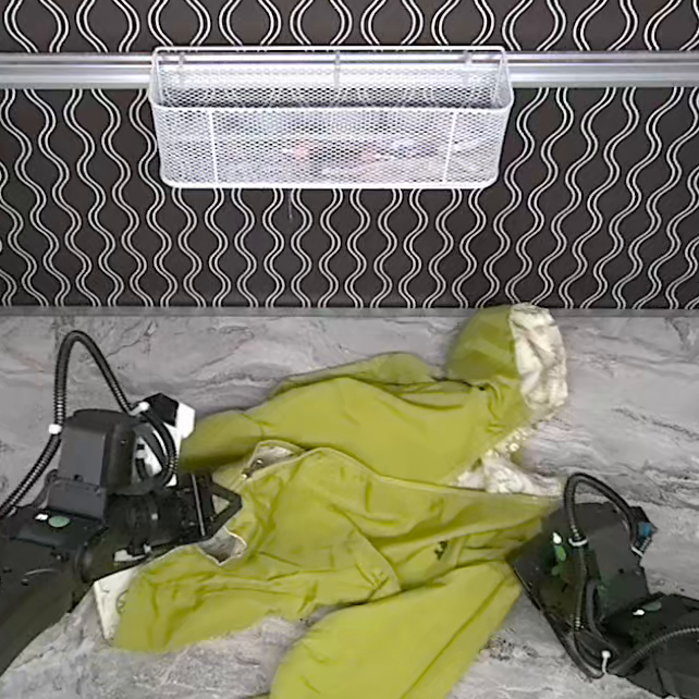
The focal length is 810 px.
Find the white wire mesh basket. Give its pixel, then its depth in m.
(428, 126), 0.959 m
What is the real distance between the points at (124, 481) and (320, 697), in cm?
32.8
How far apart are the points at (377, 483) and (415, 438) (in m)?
0.074
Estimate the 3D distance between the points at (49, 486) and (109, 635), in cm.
29.7
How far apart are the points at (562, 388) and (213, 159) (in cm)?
54.4
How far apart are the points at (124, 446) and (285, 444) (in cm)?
31.6
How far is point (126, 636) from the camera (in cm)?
90.2
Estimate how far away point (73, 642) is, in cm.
90.8
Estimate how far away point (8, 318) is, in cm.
122.8
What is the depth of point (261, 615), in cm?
90.2
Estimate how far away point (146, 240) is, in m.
1.165
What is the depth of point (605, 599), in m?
0.716
